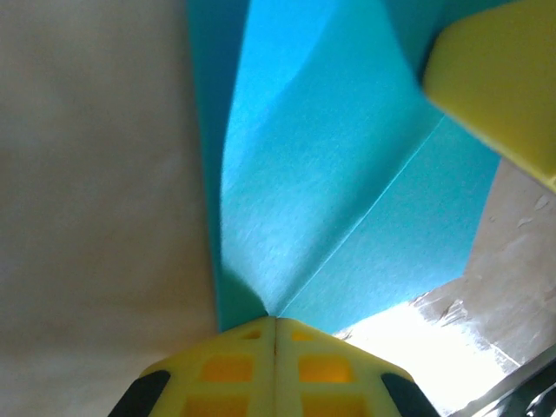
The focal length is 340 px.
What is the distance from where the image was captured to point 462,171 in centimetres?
10.3

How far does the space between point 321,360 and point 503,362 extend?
200mm

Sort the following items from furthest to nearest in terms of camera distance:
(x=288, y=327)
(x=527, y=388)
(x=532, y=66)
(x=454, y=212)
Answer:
(x=527, y=388), (x=454, y=212), (x=288, y=327), (x=532, y=66)

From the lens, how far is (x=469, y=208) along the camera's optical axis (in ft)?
0.373

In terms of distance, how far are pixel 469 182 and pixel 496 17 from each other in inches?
2.20

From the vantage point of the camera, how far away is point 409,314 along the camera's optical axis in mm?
126

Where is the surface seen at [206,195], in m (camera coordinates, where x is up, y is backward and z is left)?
(0.003, -0.067, 0.013)

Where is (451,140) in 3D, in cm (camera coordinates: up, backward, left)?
(2.0, -9.3, -4.9)

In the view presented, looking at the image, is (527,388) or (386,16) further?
(527,388)

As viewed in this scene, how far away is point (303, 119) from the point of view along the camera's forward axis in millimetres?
70

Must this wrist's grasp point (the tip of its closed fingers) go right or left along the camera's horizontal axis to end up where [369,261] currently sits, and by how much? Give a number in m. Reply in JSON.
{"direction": "right", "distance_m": 0.028}

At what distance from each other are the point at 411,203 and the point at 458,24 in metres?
0.046

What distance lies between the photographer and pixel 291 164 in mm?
73

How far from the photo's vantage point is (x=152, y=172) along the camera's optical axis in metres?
0.060

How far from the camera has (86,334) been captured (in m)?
0.068

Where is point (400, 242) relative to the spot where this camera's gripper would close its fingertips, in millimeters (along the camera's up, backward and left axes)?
(25, -10, -38)

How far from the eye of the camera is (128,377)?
0.255ft

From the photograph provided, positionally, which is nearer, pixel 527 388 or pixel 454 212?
pixel 454 212

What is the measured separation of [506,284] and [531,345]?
101mm

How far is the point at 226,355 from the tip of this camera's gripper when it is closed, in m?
0.026

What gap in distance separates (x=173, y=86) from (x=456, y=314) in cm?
14.6

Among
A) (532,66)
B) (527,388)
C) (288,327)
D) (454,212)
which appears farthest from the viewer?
(527,388)

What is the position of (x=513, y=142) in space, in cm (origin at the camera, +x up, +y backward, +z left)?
(1.2, -6.0, -4.3)

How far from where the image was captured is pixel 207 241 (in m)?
0.072

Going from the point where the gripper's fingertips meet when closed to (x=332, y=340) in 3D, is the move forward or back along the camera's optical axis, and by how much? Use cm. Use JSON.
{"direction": "back", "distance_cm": 1.7}

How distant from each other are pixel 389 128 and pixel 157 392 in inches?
2.88
